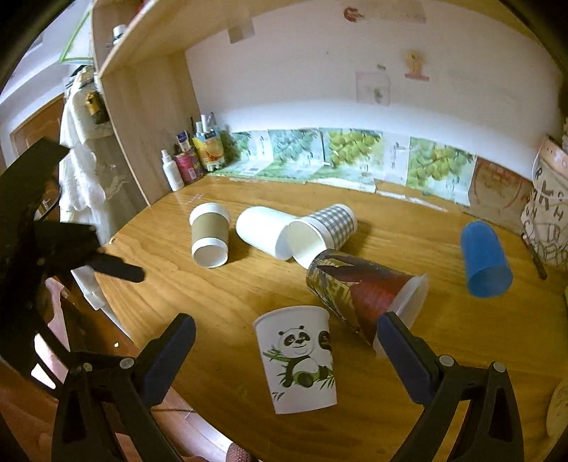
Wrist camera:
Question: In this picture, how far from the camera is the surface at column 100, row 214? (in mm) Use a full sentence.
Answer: The camera is separated from the surface at column 100, row 214 by 484 millimeters.

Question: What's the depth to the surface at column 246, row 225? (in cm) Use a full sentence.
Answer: In camera coordinates, the surface at column 246, row 225 has a depth of 30.9 centimeters.

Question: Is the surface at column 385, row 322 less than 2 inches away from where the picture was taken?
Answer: No.

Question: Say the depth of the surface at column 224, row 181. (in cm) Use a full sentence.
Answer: In this image, the depth of the surface at column 224, row 181 is roughly 55.4 centimeters.

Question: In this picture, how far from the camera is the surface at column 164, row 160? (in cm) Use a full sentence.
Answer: Seen from the camera, the surface at column 164, row 160 lies at a depth of 52.3 centimeters.

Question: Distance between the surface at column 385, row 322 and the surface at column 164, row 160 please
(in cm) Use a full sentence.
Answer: The straight-line distance between the surface at column 385, row 322 and the surface at column 164, row 160 is 65.4 centimeters.

